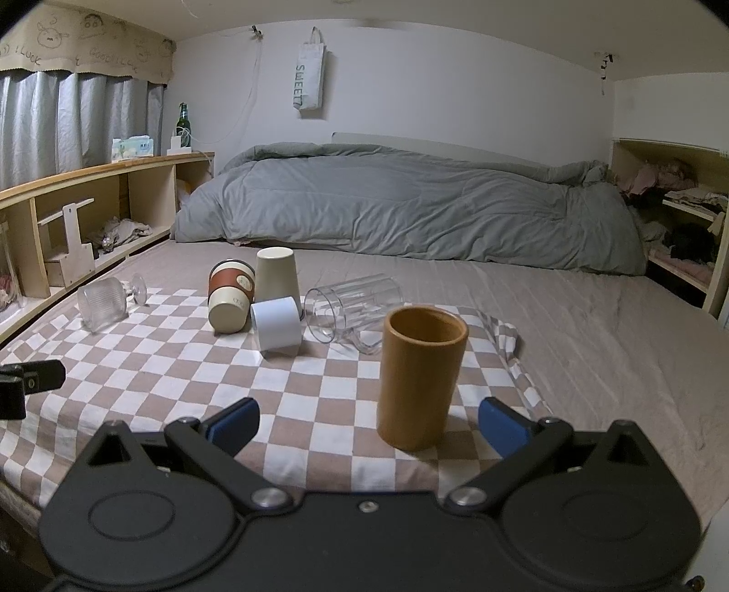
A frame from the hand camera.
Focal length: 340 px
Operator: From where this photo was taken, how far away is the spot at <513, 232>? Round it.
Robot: 44 inches
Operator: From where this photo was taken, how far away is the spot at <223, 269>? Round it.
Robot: 19 inches
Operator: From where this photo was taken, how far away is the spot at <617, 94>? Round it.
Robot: 43 inches
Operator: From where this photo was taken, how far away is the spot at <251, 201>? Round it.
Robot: 42 inches
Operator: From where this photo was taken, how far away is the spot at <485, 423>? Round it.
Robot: 5 inches
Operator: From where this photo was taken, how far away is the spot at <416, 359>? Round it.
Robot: 10 inches
